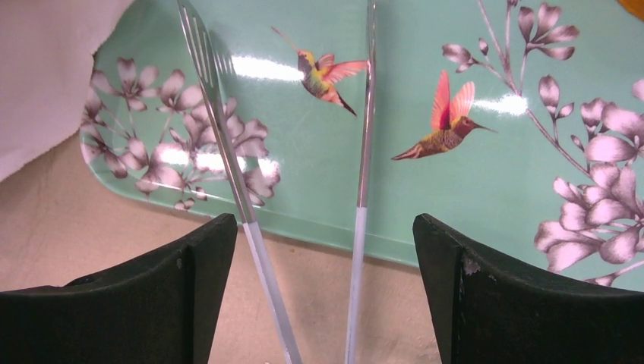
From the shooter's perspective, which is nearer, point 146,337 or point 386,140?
point 146,337

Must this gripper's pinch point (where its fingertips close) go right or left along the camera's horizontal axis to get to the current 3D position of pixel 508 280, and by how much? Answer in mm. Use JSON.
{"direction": "right", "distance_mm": 43}

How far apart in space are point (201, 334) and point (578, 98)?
0.833 ft

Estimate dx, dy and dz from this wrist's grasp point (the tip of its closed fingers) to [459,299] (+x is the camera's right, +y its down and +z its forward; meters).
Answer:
(0.042, 0.019, -0.050)

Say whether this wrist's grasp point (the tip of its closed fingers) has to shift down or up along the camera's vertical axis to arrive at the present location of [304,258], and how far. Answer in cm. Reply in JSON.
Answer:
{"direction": "down", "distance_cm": 3.4}

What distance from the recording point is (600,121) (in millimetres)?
211

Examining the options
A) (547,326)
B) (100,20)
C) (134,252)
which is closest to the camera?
(547,326)

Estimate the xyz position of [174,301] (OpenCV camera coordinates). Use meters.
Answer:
(-0.043, 0.032, 0.091)

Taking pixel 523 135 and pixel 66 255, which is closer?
pixel 523 135

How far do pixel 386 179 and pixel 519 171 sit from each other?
3.39 inches

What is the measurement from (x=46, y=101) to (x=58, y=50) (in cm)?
3.9

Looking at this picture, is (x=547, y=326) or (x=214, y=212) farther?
(x=214, y=212)

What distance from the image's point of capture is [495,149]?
214 mm

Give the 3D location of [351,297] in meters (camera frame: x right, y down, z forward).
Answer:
(0.016, 0.075, 0.221)

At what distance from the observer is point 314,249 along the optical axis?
0.735ft

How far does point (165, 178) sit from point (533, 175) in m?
0.248

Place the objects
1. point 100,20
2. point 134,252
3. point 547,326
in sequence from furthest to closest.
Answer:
point 134,252
point 100,20
point 547,326

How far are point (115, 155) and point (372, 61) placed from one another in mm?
191

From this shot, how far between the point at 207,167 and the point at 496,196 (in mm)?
195

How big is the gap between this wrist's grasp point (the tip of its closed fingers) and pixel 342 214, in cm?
7.1

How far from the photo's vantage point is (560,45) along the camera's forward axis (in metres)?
0.213

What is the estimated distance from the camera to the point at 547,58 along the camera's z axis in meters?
0.214

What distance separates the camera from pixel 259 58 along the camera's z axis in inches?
8.91

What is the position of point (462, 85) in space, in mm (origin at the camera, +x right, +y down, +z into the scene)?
(89, -67, 216)

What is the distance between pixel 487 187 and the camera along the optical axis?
214 millimetres

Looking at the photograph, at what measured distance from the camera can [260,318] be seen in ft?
0.738

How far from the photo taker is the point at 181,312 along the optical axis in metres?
0.095
